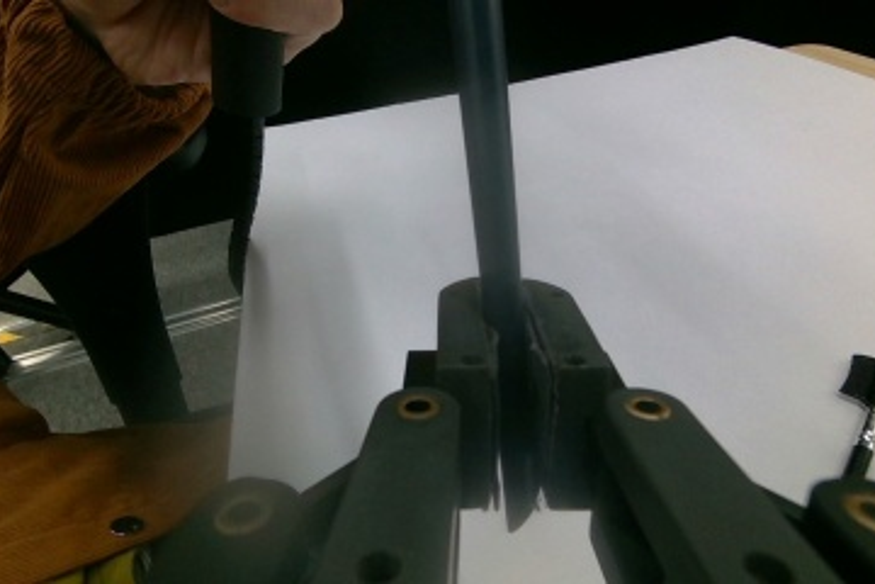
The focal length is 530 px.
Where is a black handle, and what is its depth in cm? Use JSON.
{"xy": [244, 45], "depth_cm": 16.7}
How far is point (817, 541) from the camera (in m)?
0.053
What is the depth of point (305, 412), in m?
0.227
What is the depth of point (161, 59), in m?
0.185
